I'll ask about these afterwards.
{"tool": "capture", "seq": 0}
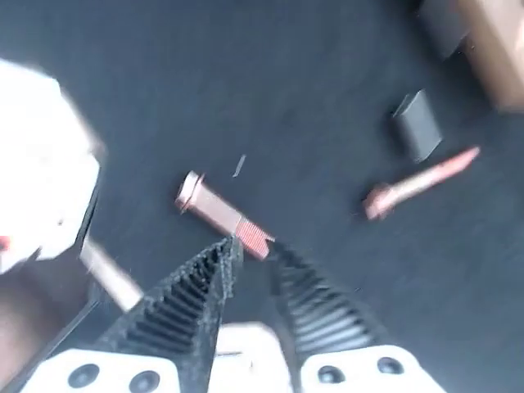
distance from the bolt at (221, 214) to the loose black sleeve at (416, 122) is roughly 14.7 cm
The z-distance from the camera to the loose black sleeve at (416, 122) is 24.9 cm.
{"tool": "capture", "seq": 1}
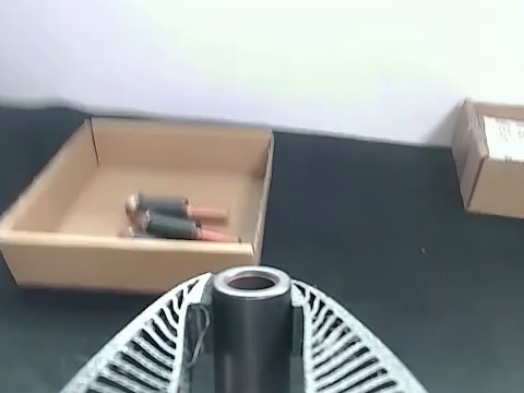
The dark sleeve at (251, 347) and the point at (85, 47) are 45.0 cm apart.
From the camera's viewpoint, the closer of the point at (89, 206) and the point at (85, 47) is the point at (89, 206).
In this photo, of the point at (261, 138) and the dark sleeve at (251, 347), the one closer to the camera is the dark sleeve at (251, 347).
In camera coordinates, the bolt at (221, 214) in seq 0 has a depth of 26.6 cm.
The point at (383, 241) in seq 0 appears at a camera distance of 26.8 cm.
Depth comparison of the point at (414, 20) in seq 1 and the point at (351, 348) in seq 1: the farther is the point at (414, 20) in seq 1.
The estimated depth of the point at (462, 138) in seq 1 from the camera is 43.3 cm.
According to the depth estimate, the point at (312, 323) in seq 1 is 11.2 cm from the camera.
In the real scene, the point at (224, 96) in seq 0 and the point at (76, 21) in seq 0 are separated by 10.9 cm, point to point.
